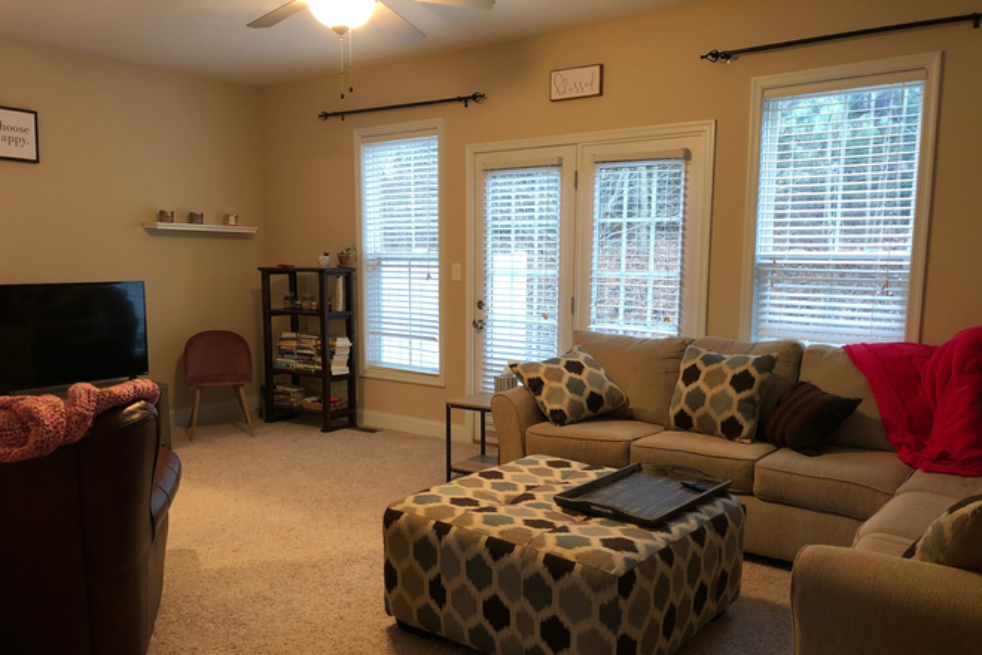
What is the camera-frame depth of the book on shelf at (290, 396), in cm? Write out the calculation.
Edge pixels: (272, 396), (304, 396)
Real span across the line of sight ≈ 25.2 cm
Span in the image = 304 - 272 = 32 px
Focal length ≈ 690 px
Depth = focal length · real span / span in the image = 690 · 25.2 / 32 = 543.4 cm
